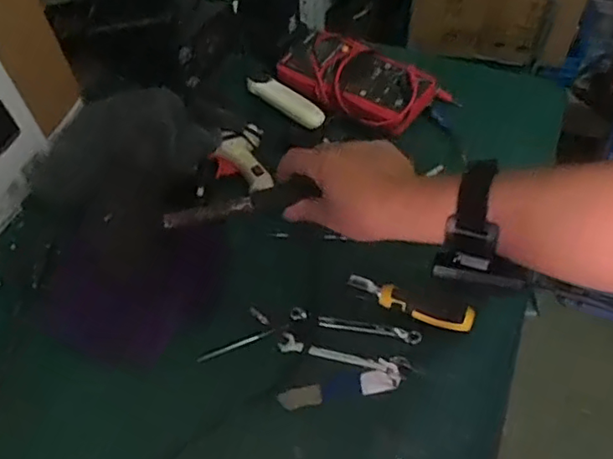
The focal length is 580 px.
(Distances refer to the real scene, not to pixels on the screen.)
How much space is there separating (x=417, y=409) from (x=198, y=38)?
0.485 m

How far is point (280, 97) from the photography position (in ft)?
2.293

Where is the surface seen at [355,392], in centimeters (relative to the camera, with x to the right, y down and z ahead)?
(4.4, 14.5, 51.7)

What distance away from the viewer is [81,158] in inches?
24.03

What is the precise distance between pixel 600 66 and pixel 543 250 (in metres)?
1.724

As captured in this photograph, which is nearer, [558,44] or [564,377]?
[564,377]

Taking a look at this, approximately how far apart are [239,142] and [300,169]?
0.679 feet

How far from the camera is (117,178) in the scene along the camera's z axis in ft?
2.000

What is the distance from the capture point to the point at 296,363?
0.531m

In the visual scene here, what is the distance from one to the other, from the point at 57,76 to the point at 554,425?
4.066ft

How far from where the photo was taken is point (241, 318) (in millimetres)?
594

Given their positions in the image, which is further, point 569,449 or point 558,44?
point 558,44

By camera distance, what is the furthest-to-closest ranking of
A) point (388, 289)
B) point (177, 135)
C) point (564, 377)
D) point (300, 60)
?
point (564, 377) > point (300, 60) > point (177, 135) > point (388, 289)

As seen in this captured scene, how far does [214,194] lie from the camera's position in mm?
624

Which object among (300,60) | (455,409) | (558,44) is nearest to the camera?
(455,409)

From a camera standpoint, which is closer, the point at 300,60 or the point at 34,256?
the point at 34,256

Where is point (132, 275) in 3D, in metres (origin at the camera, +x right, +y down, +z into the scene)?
(-0.177, 0.047, 0.592)

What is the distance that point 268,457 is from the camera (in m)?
0.482

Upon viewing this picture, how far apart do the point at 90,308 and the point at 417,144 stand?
20.16 inches

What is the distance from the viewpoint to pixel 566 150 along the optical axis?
170.0cm

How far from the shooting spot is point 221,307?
600mm

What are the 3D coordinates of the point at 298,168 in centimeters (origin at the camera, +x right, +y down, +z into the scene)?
(-0.7, -5.0, 47.5)

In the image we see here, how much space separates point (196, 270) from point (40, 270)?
0.497 feet
